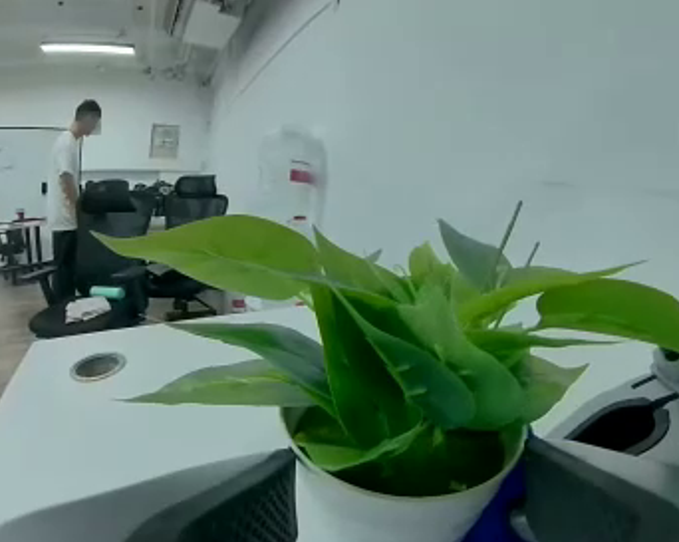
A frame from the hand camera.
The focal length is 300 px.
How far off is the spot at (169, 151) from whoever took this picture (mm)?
Around 4809mm.

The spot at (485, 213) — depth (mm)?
I'd estimate 738mm.

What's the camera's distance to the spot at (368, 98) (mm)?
Looks like 1186mm.

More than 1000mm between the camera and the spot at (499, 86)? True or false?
False

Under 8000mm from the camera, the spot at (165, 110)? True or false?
True

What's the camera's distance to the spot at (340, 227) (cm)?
The depth is 137.0cm.

